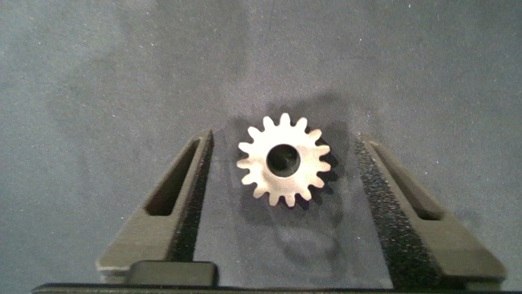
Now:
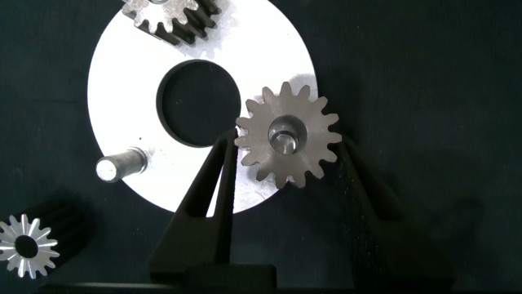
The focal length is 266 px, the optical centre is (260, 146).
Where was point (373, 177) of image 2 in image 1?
on the gripper
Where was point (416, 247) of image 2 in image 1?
on the gripper
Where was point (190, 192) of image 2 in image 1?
on the gripper
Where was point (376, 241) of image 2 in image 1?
on the gripper
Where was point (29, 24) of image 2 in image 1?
out of view
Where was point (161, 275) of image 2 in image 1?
on the gripper
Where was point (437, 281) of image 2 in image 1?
on the gripper
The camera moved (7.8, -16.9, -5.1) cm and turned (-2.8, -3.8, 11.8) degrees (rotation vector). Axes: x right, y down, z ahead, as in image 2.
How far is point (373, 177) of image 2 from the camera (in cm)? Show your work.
Same point in image 1: it moves with the camera, so can't triangulate
Depth by eye ≈ 9.4 cm
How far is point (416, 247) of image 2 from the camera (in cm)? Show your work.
Same point in image 1: it moves with the camera, so can't triangulate
Depth by eye ≈ 7.0 cm
